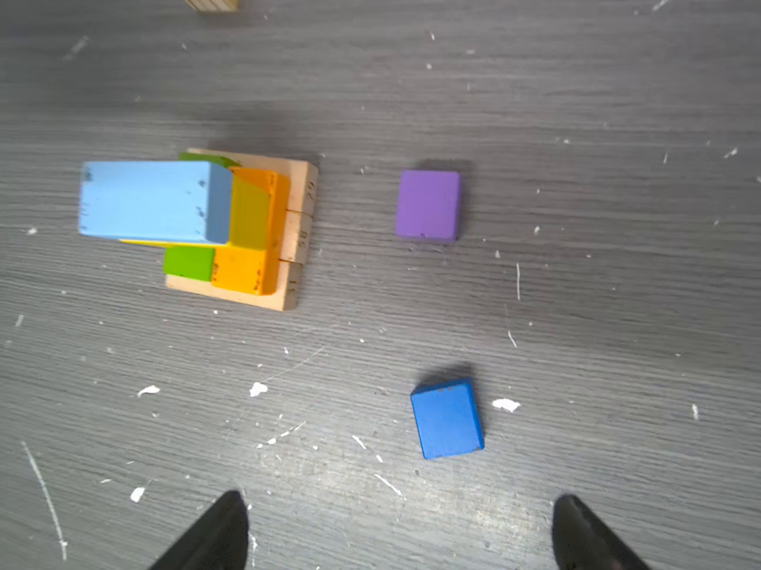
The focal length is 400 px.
I'm curious how wide the purple cube at (430,189) is. Answer in a sentence.
The purple cube at (430,189) has a width of 2.9 cm.

I'm about to grab the blue cube at (445,410). How wide is it? Answer in a sentence.
To fit around the blue cube at (445,410), the fingers should spread 2.9 cm.

How long is the light-blue brick in actual size? Answer in a sentence.
The span of the light-blue brick along its longest direction is 6.3 cm.

